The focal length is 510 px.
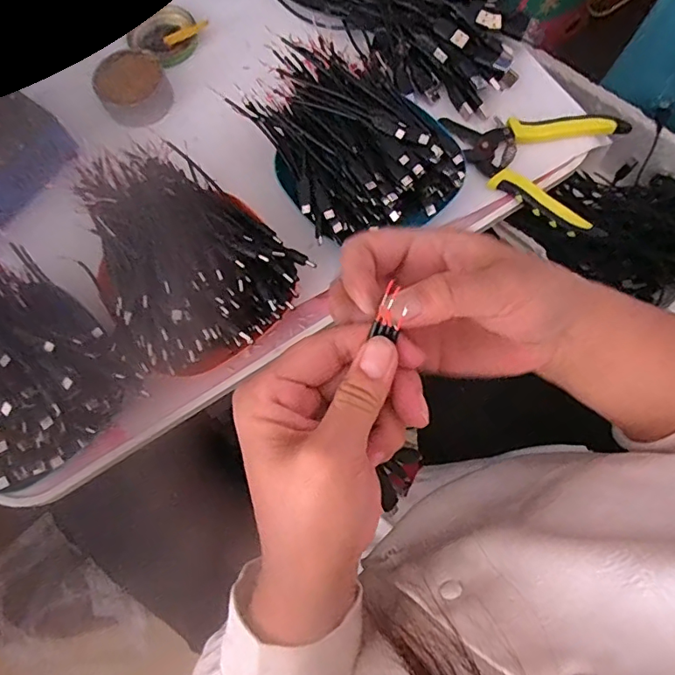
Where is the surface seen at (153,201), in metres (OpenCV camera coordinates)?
(-0.134, -0.099, 0.368)

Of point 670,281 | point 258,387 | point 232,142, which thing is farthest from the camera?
point 670,281

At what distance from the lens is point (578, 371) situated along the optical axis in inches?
10.96

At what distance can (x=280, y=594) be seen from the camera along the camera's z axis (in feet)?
0.710

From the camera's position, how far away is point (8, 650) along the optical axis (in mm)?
572

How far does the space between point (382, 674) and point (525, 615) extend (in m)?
0.071

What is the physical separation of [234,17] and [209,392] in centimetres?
36.5

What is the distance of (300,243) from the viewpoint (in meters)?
0.392

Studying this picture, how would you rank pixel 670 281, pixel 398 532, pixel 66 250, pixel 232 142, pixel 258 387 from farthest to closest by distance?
pixel 670 281 → pixel 232 142 → pixel 66 250 → pixel 398 532 → pixel 258 387

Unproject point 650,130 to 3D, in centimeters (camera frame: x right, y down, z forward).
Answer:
(42.5, -28.0, 68.6)

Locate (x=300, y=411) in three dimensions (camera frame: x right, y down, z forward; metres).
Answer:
(-0.016, 0.032, 0.217)

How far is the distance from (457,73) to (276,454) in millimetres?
396

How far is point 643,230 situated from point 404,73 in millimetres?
396

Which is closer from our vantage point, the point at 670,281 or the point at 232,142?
the point at 232,142

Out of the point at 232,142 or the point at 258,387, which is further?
the point at 232,142

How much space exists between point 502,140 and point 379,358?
0.318 meters

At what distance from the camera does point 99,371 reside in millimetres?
349

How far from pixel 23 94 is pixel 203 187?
17.8 cm

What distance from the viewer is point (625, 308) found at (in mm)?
276

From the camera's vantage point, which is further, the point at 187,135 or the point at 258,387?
the point at 187,135

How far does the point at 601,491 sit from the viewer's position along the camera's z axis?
0.249 m

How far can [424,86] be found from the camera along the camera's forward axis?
462mm

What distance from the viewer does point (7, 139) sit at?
42.3 centimetres
